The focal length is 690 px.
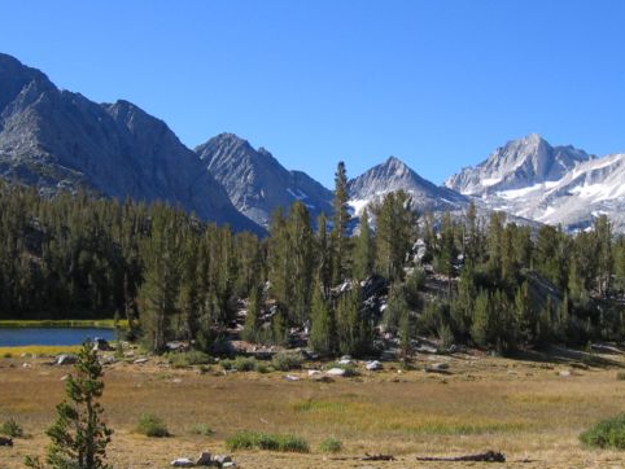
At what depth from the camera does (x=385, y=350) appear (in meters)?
76.3

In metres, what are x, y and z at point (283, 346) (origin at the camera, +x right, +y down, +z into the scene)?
(-3.26, 12.84, 79.29)

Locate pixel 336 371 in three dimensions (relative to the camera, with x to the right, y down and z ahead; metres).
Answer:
(2.19, 12.20, 61.66)

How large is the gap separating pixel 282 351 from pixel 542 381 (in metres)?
27.5

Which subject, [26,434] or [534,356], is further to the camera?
[534,356]

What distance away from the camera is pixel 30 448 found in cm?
2546

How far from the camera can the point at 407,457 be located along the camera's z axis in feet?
83.6

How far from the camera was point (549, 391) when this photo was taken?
5052 centimetres

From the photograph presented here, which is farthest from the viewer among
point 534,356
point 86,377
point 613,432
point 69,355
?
point 534,356

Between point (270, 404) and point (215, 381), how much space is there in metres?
14.2

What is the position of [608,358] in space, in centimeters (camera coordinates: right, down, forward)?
(3417, 1430, 7825)

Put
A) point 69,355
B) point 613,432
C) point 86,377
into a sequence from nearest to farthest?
point 86,377
point 613,432
point 69,355

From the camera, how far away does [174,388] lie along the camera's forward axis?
170ft

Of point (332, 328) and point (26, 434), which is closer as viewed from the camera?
point (26, 434)

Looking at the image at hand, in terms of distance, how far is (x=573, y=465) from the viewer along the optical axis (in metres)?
22.8

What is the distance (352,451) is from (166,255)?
175 feet

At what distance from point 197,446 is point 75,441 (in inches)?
358

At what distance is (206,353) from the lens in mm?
74763

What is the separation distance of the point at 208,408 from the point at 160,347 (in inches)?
1446

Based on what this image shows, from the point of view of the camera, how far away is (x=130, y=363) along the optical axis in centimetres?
6898

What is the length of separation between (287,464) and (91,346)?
8.05 m

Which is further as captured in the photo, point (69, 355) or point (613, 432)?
point (69, 355)

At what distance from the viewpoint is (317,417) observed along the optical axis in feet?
127
